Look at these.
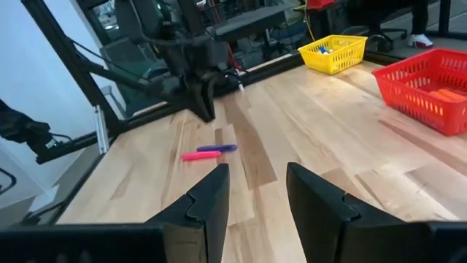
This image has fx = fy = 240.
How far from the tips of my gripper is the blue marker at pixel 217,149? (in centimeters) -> roughly 35.0 cm
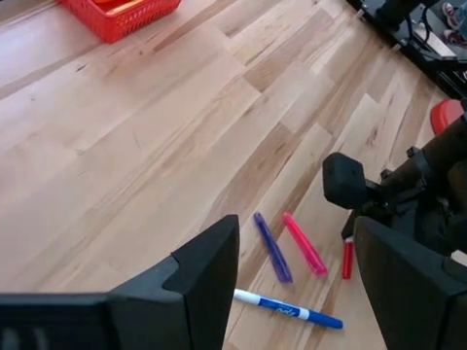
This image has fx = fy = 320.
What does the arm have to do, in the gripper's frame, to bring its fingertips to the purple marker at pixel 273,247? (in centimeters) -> left by 1.3 cm, then down by 14.4 cm, then forward by 21.8 cm
